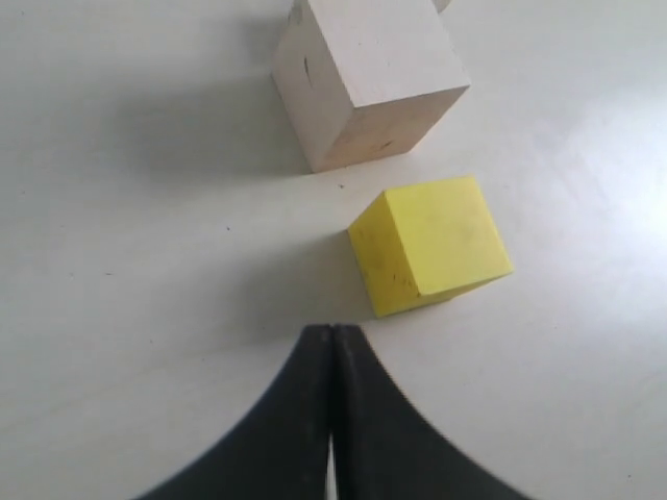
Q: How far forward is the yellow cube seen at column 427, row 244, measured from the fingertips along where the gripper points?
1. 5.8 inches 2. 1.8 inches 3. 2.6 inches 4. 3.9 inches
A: 1.
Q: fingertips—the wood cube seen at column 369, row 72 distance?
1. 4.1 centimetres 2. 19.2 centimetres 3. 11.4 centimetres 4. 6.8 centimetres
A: 2.
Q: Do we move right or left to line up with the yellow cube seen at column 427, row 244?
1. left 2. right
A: 2.
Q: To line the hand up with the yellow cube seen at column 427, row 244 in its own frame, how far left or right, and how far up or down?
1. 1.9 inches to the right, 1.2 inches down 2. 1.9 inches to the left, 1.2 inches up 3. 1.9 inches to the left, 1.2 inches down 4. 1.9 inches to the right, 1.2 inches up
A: 1.
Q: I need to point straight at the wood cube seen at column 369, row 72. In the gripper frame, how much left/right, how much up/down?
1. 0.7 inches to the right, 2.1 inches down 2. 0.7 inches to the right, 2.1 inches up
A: 2.
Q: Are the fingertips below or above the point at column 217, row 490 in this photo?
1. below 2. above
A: 2.
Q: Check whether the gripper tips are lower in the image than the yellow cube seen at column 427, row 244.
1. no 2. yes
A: 2.
